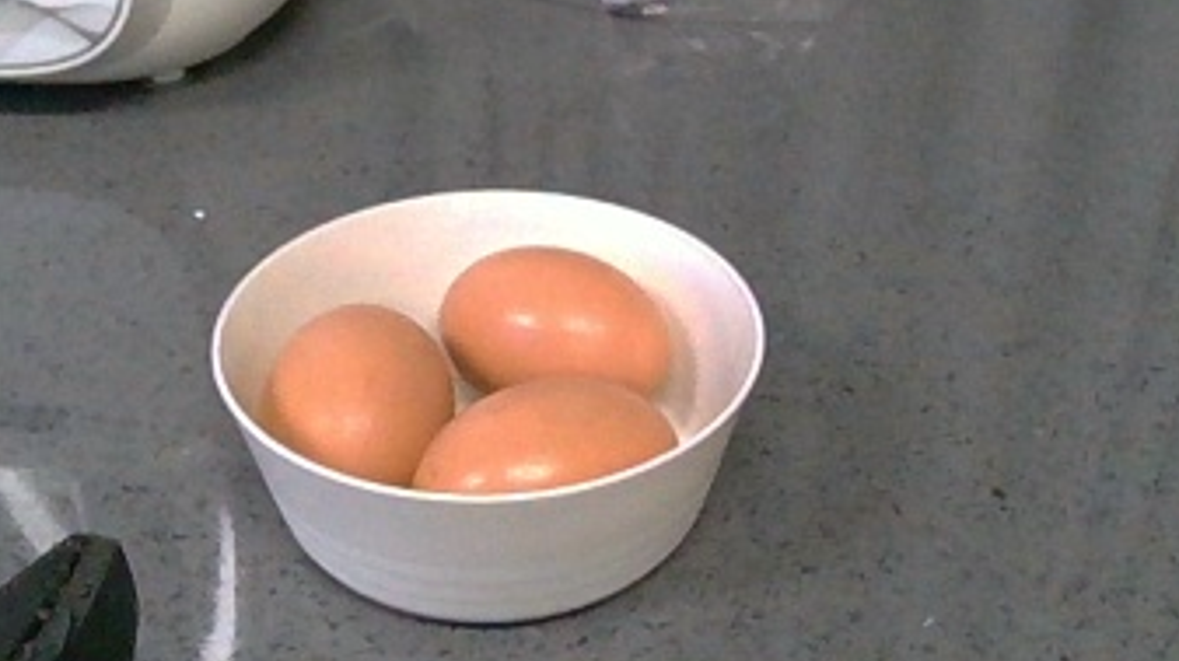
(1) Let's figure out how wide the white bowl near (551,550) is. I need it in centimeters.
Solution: 10.7
